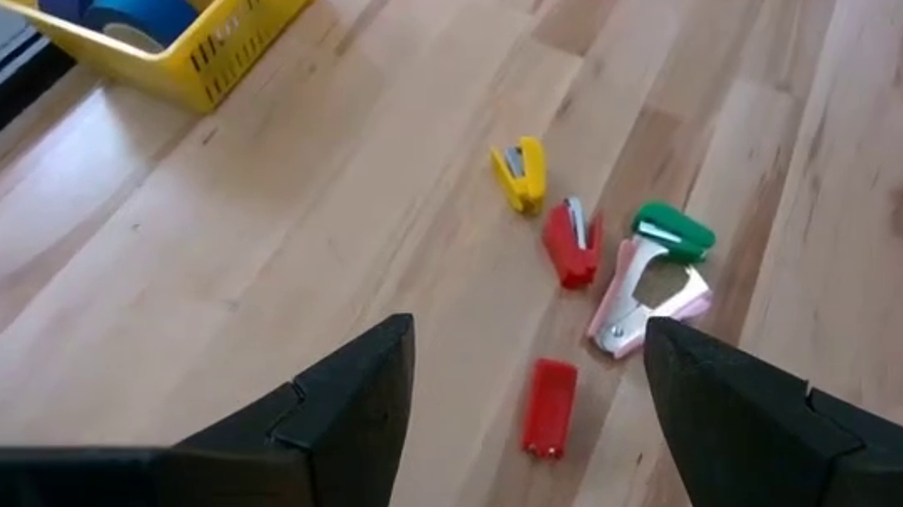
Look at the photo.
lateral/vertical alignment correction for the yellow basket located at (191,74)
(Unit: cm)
left by 16.1 cm, up by 4.9 cm
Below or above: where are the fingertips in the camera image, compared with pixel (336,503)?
above
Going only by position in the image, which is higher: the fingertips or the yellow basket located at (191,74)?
the yellow basket located at (191,74)
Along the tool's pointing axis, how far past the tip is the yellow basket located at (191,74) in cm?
around 19.5 cm
